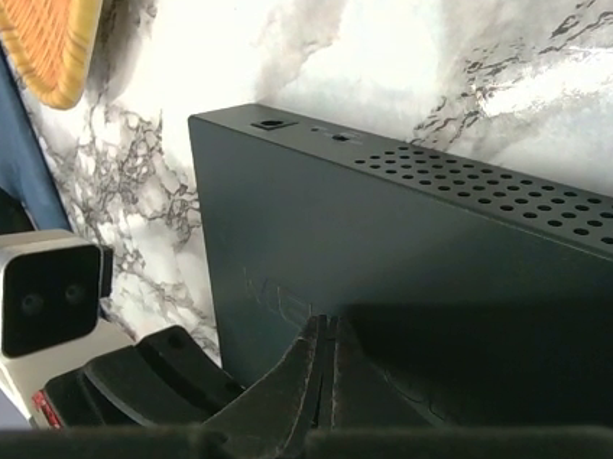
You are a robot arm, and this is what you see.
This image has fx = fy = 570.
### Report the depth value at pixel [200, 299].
That's 28.6 centimetres.

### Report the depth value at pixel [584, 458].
That's 3.1 centimetres.

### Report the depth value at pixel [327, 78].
That's 16.3 centimetres.

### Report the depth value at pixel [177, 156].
That's 25.7 centimetres.

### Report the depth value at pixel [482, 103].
That's 12.5 centimetres.

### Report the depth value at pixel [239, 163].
That's 16.6 centimetres.

